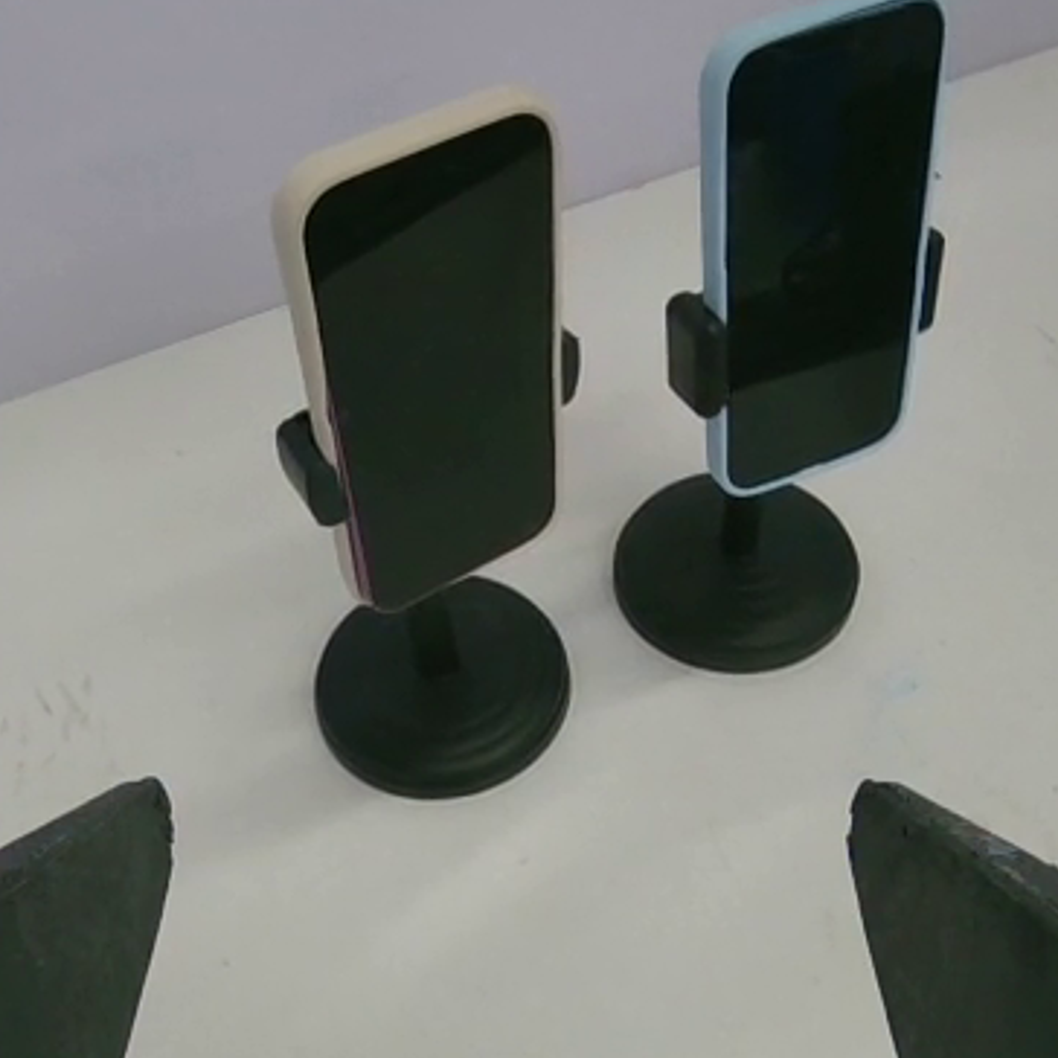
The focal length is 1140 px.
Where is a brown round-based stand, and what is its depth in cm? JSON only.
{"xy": [736, 585], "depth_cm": 51.0}
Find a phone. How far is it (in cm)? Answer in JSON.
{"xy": [414, 228], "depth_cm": 26.9}
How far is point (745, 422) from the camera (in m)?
0.38
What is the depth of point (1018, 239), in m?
0.67
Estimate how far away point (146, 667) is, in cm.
52.5
